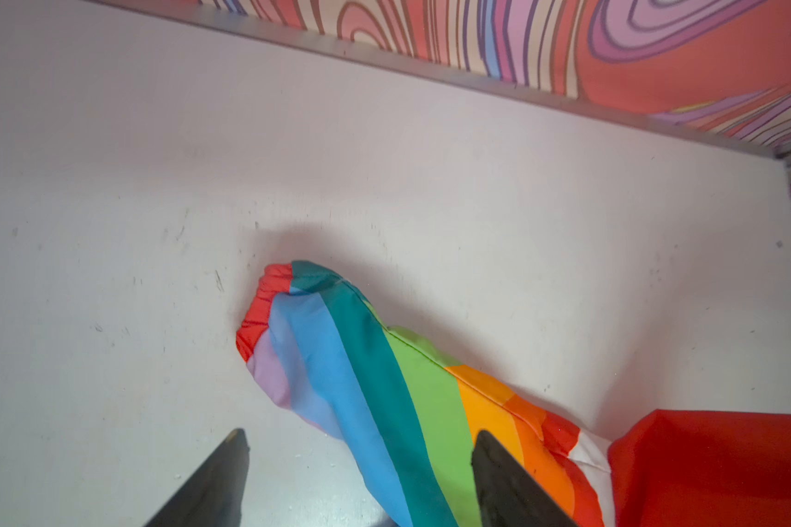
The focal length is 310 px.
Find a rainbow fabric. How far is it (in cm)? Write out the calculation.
Location: (362, 377)
Endpoints: (380, 504), (466, 366)
Apparent span = √((466 - 380)² + (504 - 366)²) = 163 px
Physical span ≈ 11.2 cm
Depth = focal length × physical span / apparent span = 310 × 11.2 / 163 = 21.3 cm
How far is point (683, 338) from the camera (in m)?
0.374
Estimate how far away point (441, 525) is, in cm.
21.5
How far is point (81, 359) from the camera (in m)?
0.218
